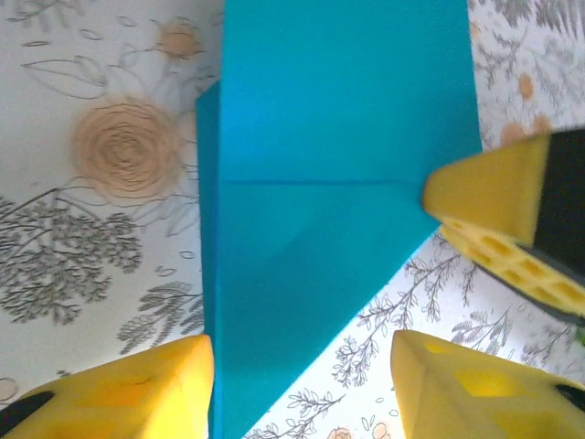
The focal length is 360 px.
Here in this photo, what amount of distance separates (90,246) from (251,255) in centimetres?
6.1

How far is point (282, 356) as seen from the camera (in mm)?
120

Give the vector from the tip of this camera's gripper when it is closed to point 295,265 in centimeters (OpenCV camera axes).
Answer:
(-0.2, -1.9, 3.0)

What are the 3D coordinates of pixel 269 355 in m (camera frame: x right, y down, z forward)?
(-0.009, 0.045, 0.119)

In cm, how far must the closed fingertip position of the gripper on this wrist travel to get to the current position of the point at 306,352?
2.9

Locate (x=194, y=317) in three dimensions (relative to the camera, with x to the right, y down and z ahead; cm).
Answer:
(-4.1, 4.0, 14.4)

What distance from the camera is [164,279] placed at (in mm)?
141

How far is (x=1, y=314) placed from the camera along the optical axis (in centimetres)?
11.7

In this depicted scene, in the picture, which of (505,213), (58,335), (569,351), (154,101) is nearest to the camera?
(505,213)

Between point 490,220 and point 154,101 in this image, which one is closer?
point 490,220

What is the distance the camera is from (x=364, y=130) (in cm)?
13.2

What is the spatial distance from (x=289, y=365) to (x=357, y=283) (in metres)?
0.036

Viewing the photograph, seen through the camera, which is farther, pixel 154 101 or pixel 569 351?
pixel 569 351

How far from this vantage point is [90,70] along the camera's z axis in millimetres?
137

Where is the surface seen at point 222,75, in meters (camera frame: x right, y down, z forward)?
(-0.026, -0.052, 0.127)

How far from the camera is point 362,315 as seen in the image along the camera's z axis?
182 mm

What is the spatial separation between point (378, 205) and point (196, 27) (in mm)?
114

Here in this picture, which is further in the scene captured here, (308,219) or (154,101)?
(154,101)

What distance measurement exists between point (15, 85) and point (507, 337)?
291 mm

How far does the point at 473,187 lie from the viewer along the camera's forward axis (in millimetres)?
113

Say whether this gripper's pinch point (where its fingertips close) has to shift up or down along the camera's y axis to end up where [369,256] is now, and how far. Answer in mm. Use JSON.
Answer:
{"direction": "up", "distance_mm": 21}

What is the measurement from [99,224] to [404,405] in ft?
0.389

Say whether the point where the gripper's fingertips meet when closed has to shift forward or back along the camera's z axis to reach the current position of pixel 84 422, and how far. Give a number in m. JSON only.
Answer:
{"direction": "back", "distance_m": 0.034}

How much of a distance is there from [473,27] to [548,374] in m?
0.263

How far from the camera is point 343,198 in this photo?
12.9 cm

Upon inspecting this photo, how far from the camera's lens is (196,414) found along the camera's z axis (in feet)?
0.265

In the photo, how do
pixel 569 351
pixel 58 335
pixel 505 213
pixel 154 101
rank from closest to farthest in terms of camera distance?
1. pixel 505 213
2. pixel 58 335
3. pixel 154 101
4. pixel 569 351
